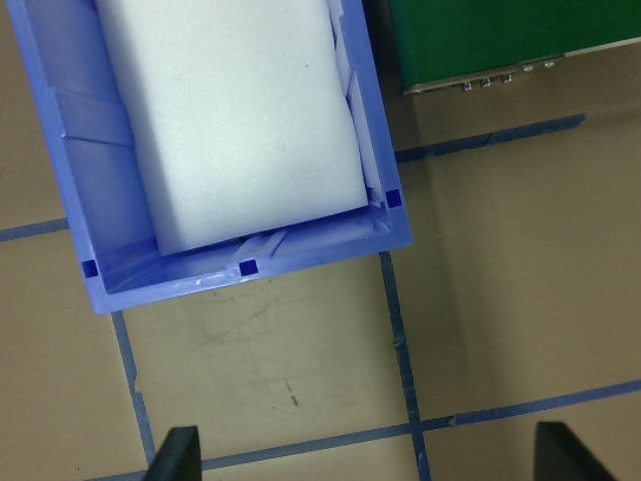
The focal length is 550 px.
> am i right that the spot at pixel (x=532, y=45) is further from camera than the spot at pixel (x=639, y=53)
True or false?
false
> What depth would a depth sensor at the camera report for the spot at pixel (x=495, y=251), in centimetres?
approximately 47.1 centimetres
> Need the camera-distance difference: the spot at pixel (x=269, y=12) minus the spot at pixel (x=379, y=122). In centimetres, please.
approximately 9.3 centimetres
